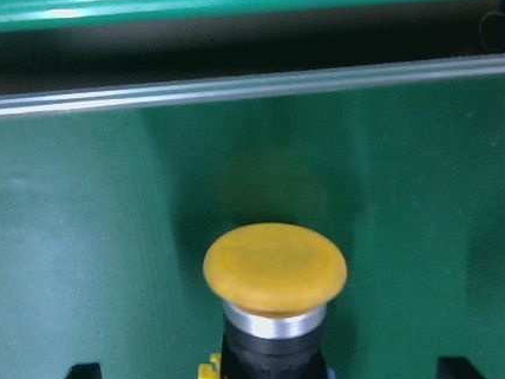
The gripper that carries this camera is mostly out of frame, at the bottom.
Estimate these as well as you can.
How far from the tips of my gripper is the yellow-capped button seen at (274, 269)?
33 millimetres
